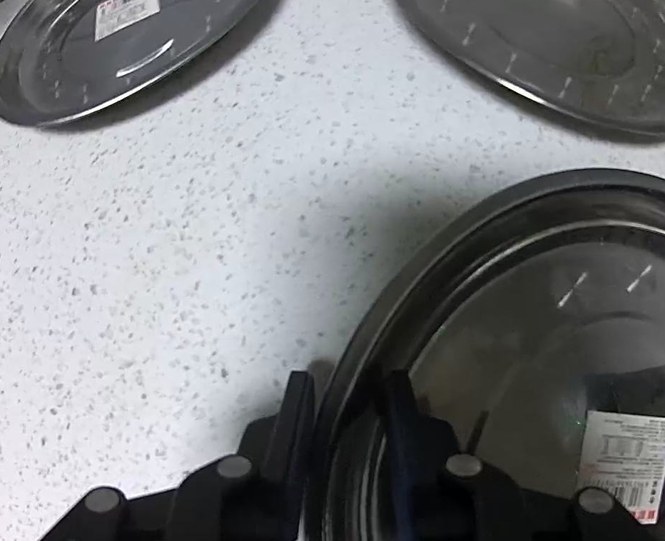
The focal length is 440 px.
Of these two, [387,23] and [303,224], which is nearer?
[303,224]

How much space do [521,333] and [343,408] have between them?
6.4 cm

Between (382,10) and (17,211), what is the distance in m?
0.192

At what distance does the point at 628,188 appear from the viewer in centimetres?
12.9

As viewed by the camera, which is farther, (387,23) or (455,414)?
(387,23)

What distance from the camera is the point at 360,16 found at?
0.588ft

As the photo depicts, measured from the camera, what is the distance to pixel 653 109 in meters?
0.155

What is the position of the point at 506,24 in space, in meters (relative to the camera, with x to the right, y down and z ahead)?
(0.081, -0.117, 0.172)

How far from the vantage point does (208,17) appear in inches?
7.13

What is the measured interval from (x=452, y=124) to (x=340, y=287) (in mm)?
77

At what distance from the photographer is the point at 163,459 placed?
125 millimetres

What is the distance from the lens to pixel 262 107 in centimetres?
16.6

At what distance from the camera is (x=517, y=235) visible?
133mm

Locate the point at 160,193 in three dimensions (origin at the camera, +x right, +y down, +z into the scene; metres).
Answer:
(-0.066, -0.029, 0.157)

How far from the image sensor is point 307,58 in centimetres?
17.2

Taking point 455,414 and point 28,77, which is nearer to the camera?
point 455,414

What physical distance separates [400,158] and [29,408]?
0.554 ft

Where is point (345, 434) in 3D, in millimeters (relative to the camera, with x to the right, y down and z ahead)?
(3, 46, 118)

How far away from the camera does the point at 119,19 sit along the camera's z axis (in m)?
0.190

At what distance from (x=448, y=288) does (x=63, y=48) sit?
0.230 m

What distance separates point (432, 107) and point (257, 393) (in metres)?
0.124
